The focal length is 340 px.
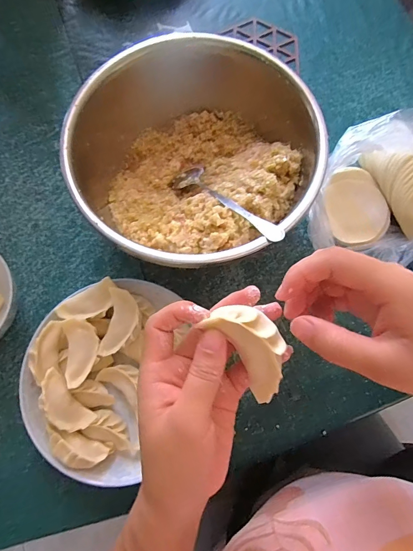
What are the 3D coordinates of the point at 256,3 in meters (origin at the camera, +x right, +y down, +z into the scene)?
(0.077, -0.415, 0.524)

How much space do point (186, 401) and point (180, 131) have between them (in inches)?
13.74

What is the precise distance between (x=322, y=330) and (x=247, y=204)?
0.18m

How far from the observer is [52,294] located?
405 millimetres

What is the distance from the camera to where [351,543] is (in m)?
0.23

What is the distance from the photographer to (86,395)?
1.135 ft

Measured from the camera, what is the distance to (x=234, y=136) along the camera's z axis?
0.42 metres

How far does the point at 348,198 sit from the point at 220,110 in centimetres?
19.6

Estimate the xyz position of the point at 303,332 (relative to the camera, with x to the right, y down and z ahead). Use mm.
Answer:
(57, 34, 201)

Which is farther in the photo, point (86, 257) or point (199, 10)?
point (199, 10)

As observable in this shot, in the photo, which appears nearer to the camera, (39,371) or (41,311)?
(39,371)

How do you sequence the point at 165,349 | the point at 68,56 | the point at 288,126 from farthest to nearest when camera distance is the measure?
the point at 68,56
the point at 288,126
the point at 165,349

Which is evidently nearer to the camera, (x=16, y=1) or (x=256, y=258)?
(x=256, y=258)

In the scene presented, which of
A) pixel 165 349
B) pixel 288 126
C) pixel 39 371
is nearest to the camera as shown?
pixel 165 349

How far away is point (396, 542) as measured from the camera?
21.4cm

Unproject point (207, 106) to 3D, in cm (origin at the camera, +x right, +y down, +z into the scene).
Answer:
(0.2, -22.2, 45.1)

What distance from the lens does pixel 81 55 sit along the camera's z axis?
0.50 meters

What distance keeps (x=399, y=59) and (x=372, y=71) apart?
42mm

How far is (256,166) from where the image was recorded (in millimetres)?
366

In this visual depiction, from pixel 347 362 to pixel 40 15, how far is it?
25.14 inches

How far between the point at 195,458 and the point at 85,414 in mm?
190

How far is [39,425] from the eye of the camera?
336 millimetres

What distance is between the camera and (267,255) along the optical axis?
0.42 meters
